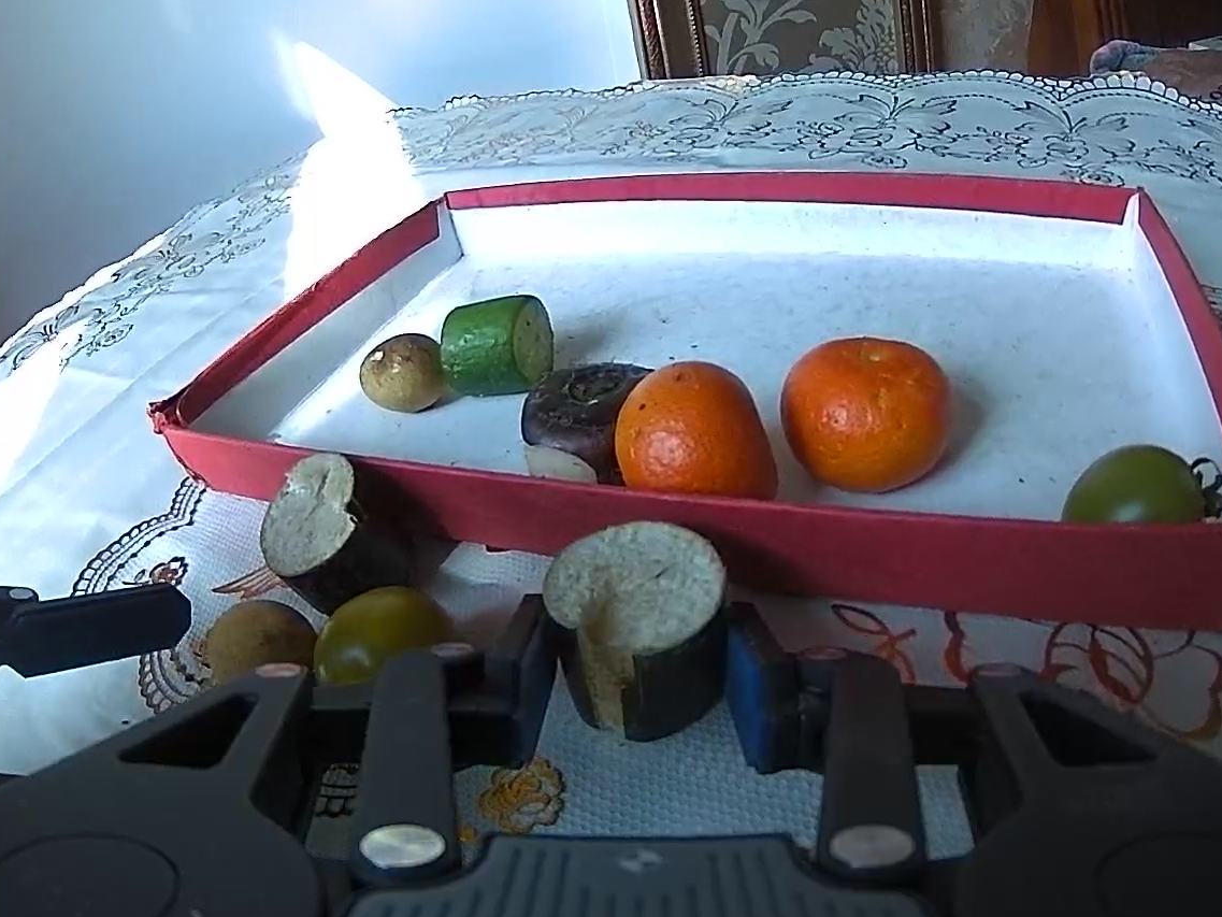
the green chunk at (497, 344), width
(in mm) 38 mm
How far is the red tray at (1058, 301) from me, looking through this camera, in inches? 10.1 in
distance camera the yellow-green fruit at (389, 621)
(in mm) 154 mm
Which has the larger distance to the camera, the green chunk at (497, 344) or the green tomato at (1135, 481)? the green chunk
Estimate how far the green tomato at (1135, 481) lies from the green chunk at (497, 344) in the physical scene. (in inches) 7.4 in
